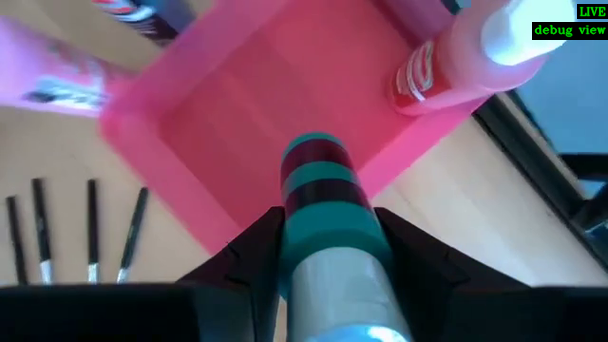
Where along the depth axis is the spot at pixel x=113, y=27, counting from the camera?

Estimated at 29.3 centimetres.

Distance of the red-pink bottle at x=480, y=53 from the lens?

Close to 15.4 centimetres.

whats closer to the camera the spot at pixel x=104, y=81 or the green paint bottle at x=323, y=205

The green paint bottle at x=323, y=205 is in front.

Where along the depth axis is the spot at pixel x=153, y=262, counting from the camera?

Close to 30.9 centimetres.

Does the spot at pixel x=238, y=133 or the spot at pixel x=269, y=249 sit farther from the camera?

Probably the spot at pixel x=238, y=133.

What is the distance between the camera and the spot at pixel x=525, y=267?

Approximately 30.2 centimetres.

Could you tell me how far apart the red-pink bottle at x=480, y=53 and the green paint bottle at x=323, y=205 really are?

approx 12.9 centimetres

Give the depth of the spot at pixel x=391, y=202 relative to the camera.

30.1 centimetres, roughly.

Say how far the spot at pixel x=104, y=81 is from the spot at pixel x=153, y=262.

About 17.9 centimetres apart.

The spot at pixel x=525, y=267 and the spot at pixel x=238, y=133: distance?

31.1 centimetres

